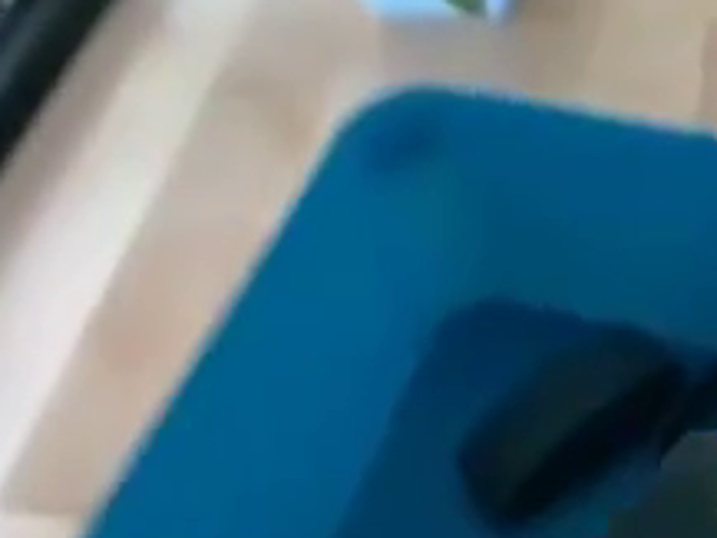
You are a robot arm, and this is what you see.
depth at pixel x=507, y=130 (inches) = 9.9
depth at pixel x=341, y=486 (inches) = 10.4
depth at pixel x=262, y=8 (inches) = 15.8
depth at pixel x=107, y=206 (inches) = 14.0
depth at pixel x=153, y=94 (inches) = 15.1
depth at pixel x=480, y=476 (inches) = 9.7
